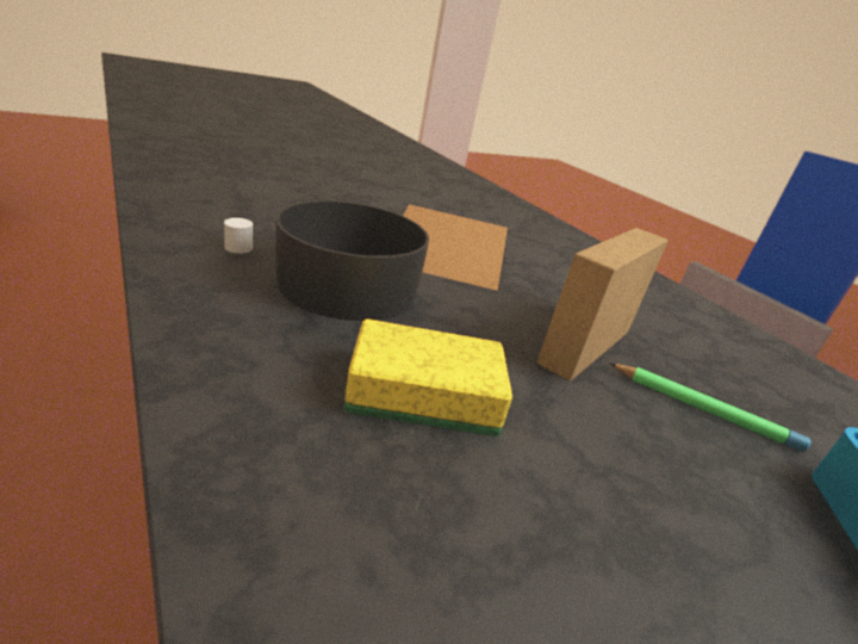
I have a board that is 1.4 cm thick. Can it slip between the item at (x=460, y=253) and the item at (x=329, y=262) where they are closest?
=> No.
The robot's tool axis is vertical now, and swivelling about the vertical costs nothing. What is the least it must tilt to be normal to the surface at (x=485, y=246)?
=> 9 deg.
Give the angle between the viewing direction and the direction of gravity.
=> 61 deg.
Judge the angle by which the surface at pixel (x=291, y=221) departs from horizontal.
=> 89 deg.
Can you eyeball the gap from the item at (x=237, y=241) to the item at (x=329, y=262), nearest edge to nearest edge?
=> 4.0 cm.
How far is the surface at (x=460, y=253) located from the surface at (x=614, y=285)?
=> 21.2 cm.
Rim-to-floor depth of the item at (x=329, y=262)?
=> 5.1 cm.
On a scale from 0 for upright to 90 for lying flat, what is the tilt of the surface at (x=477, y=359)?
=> 90 deg.
